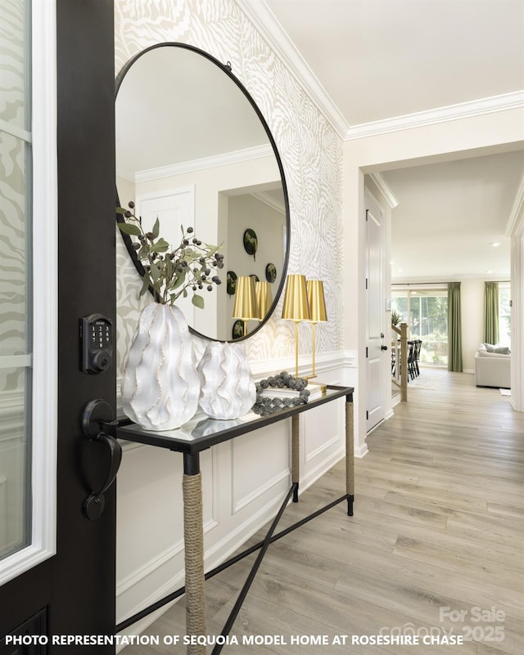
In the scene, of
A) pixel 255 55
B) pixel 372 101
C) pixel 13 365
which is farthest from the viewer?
pixel 372 101

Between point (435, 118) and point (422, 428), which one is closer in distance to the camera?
point (435, 118)

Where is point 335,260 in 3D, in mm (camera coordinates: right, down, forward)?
(573, -525, 3168)

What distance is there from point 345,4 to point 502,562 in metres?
2.71

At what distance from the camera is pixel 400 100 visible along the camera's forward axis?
2.89 m

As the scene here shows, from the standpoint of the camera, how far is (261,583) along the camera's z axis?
1.61 metres

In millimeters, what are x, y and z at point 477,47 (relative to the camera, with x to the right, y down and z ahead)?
(1242, -1617, 2330)

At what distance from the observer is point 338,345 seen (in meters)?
3.22

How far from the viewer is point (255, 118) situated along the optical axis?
6.57 ft

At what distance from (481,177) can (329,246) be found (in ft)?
8.00

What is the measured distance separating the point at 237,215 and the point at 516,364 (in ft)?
16.7

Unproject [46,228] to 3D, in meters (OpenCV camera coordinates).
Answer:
(-0.40, -0.19, 0.76)

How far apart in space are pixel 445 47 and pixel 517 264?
12.8 ft

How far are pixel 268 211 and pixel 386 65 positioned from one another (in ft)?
4.26

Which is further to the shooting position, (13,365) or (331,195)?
(331,195)

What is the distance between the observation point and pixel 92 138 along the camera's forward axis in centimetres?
85

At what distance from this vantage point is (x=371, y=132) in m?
3.25

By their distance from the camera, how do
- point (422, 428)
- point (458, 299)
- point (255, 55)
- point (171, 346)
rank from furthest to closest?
point (458, 299) > point (422, 428) > point (255, 55) > point (171, 346)

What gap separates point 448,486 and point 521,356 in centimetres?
341

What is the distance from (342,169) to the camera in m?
3.37

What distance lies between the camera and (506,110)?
9.36 ft

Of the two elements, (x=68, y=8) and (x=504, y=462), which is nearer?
(x=68, y=8)

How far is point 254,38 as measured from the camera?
2.06 metres
